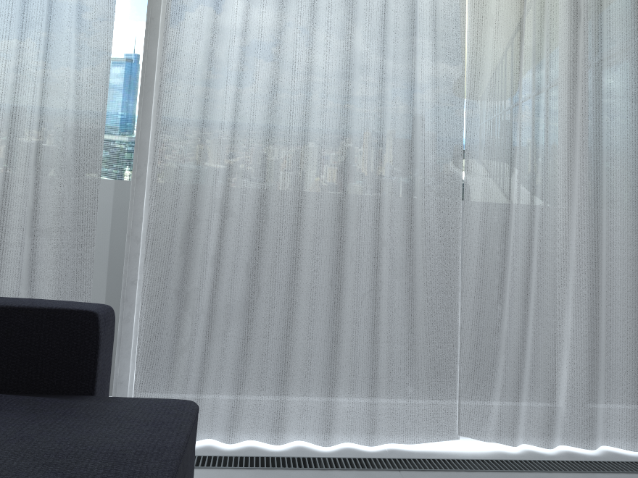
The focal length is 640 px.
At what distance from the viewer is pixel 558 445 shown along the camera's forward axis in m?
2.37

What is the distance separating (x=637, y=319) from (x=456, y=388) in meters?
0.72

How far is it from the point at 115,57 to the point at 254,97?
557 mm

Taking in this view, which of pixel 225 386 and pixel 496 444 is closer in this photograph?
pixel 225 386

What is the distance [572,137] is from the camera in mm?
2332

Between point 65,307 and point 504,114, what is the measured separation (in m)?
1.62

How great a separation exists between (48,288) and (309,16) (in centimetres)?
132

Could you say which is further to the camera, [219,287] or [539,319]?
[539,319]

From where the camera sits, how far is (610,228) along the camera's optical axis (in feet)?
7.95

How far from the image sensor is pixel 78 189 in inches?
88.5

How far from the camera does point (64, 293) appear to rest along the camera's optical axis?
2259 millimetres

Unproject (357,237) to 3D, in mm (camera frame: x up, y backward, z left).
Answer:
(8, -2322, -138)

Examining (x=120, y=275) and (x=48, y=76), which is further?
(x=120, y=275)

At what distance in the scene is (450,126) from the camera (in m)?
2.33

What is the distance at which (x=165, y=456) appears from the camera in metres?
1.19

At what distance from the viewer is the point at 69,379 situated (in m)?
1.62

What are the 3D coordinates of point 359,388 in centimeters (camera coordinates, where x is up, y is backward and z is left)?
(-52, -231, -14)

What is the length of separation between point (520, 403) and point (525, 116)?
1.05 meters

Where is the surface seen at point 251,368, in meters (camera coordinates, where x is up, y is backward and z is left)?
(-0.44, -2.25, 0.23)

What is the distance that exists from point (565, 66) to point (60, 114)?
1.87m

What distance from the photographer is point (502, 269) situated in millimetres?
2300
